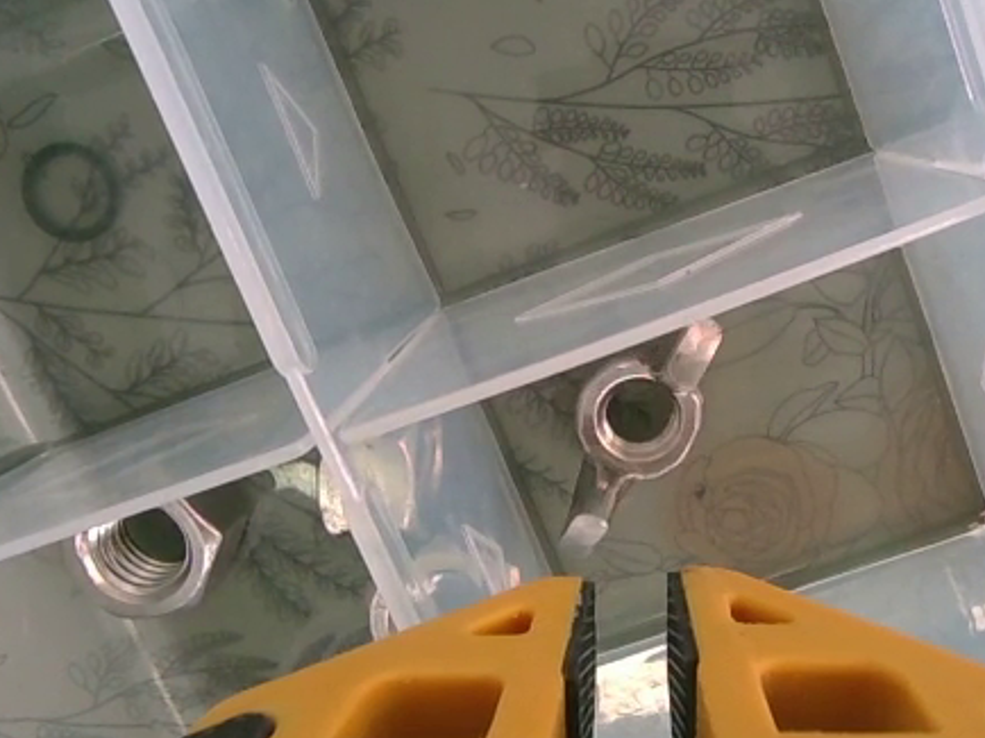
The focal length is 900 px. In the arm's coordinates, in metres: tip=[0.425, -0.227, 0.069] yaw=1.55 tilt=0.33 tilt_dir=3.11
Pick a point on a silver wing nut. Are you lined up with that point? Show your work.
Silver wing nut: pixel (629, 421)
Going straight down, the gripper lands at: (630, 464)
Gap right in the picture ≈ 0.000 m
Gap up in the picture ≈ 0.006 m
Picture right, in the arm's axes = (cos(yaw), sin(yaw)) = (cos(1.55), sin(1.55)) = (0.021, 1.000)
Picture up, in the arm's axes = (-sin(yaw), cos(yaw)) = (-1.000, 0.021)
Move = gap right * picture right + gap up * picture up = 0.000 * (0.021, 1.000) + 0.006 * (-1.000, 0.021) = (-0.006, 0.000) m
New position = tip + move = (0.425, -0.227) + (-0.006, 0.000) = (0.419, -0.227) m
Length of the move = sqrt((-0.006)^2 + 0.000^2) = 0.006 m
Lined up (within 0.02 m)? 0.006 < 0.02, so yes
